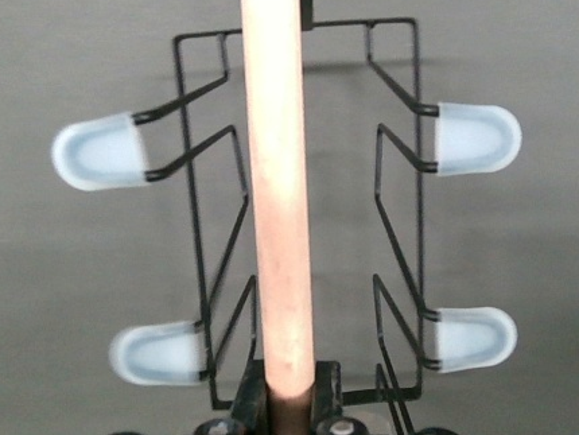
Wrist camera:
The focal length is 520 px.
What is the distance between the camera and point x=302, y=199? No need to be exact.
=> ~0.13 m
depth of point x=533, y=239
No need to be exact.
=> ~0.37 m
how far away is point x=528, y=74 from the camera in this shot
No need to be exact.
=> ~0.34 m
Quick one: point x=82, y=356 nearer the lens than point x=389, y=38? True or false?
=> false
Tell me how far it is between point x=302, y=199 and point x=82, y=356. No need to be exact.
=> ~0.35 m
